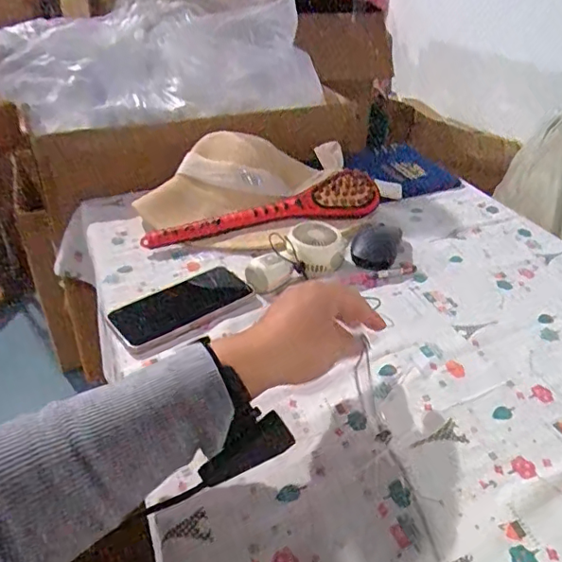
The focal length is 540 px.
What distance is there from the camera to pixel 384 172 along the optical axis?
0.936m

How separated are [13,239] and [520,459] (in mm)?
1791

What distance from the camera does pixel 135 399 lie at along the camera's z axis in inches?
14.09

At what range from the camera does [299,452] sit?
454 mm

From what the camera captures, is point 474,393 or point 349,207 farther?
point 349,207

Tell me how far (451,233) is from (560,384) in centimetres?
30.5

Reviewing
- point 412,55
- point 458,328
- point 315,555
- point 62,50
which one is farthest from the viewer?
point 412,55

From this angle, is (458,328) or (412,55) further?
(412,55)

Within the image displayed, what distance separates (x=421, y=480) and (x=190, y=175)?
0.523m

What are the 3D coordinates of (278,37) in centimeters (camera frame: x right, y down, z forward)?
(-0.4, -40.6, 89.9)

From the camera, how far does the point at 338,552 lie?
1.250ft

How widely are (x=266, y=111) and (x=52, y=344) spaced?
147.8 cm

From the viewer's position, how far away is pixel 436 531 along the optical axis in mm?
395

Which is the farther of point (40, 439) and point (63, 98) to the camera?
point (63, 98)

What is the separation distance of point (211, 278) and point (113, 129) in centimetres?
40.3

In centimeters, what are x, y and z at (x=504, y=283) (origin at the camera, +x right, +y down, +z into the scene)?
(27.4, 0.3, 66.1)

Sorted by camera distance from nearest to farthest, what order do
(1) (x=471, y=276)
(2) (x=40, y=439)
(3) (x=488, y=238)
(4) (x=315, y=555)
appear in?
(2) (x=40, y=439) → (4) (x=315, y=555) → (1) (x=471, y=276) → (3) (x=488, y=238)

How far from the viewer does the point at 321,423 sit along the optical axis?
0.480 m

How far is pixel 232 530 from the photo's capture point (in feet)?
1.298

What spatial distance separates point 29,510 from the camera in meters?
0.313

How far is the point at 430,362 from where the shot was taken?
1.785ft

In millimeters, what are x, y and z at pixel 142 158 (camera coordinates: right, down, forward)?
(-268, -237, 1042)

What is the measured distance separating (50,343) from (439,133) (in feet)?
5.167
